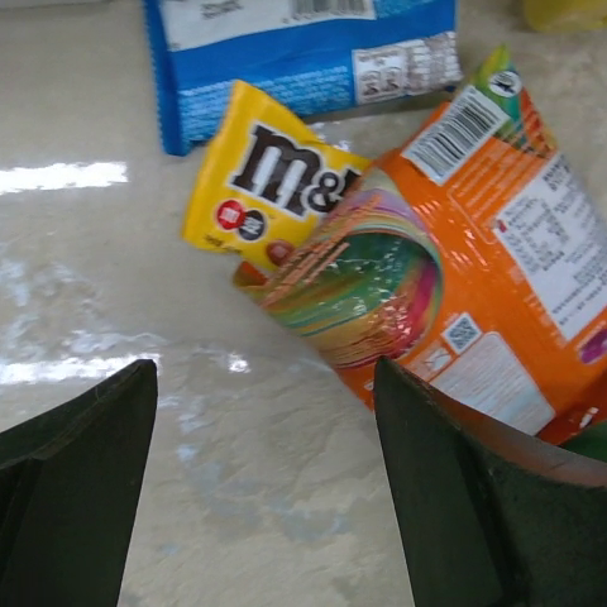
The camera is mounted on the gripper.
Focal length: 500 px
To the gripper's fingertips, which is closer: the blue bag near x=296, y=51 or the yellow packet? yellow packet
Would you say the claw sits to the left of the orange bag near x=460, y=278? Write 1 for yes and 0 for no. 1
In the image, does the orange bag near x=460, y=278 appear up or down from the blue bag near x=296, y=51? down
